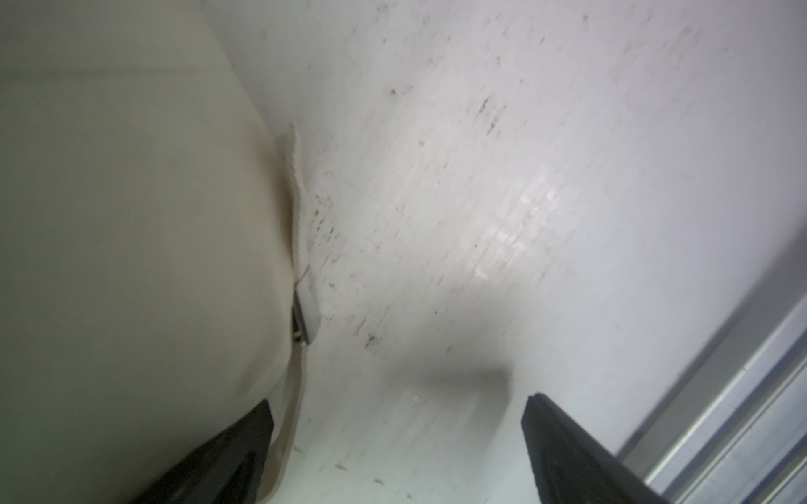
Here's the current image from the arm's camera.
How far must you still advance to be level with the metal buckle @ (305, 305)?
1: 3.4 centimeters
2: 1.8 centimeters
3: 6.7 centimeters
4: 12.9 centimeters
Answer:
2
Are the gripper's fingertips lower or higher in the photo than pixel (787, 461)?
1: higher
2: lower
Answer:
1
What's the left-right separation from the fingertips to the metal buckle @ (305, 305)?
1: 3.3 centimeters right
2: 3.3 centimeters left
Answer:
2
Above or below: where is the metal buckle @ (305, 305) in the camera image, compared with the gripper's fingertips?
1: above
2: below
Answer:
1
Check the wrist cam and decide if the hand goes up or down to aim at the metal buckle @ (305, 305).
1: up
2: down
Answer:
1
